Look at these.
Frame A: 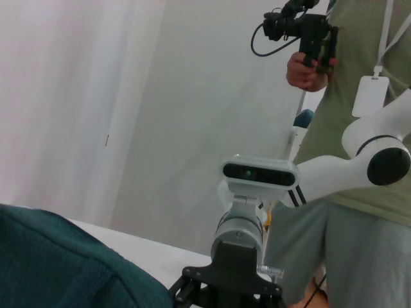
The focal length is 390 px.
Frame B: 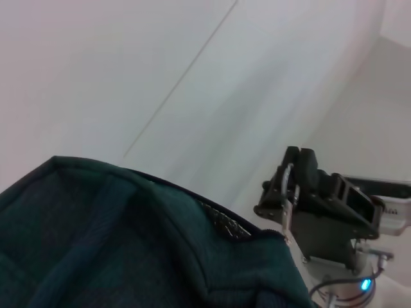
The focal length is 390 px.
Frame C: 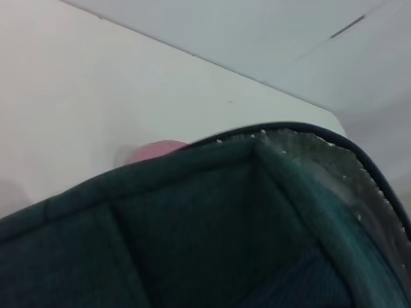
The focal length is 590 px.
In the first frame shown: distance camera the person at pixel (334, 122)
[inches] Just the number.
36.9
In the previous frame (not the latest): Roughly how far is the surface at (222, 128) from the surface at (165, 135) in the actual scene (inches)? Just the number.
8.3
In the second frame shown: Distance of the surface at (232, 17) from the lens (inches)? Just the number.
27.3
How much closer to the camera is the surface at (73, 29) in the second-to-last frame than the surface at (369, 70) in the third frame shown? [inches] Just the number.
13.6
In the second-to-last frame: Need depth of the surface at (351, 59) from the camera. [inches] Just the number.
57.6
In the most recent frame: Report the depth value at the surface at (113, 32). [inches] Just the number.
21.3
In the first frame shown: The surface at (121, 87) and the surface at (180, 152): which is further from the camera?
surface at (180, 152)
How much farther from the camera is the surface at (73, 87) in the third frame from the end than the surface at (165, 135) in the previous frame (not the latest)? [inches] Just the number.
8.5
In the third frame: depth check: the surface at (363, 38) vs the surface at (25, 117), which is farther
surface at (363, 38)
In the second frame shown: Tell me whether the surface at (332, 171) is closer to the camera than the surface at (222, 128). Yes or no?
no
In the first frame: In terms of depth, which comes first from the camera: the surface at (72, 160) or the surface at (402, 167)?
surface at (402, 167)
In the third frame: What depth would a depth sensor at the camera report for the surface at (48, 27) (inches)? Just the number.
18.7
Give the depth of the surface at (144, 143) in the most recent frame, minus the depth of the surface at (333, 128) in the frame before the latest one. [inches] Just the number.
-45.7
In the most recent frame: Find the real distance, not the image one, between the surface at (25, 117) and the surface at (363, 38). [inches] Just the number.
17.6
